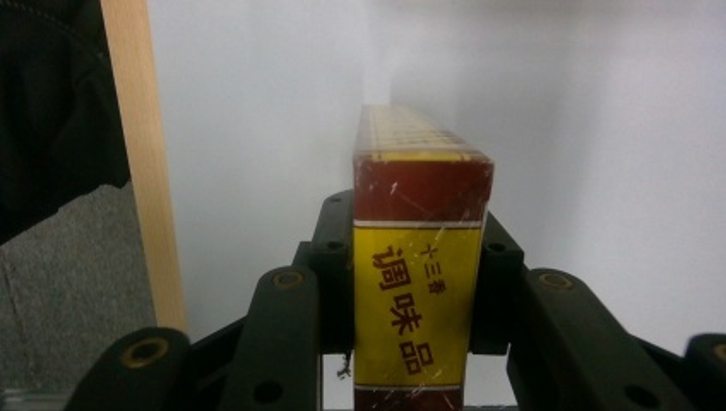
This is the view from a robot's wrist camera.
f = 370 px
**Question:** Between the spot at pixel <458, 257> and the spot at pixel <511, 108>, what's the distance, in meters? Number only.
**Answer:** 0.185

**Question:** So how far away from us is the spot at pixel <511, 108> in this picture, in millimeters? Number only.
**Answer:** 225

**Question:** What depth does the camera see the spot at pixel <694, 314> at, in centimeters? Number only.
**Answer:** 27.0

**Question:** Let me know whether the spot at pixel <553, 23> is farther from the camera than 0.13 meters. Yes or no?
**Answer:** yes

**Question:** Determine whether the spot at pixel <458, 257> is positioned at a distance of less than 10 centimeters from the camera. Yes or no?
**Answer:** yes

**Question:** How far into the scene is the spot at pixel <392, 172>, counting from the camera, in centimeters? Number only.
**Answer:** 6.1

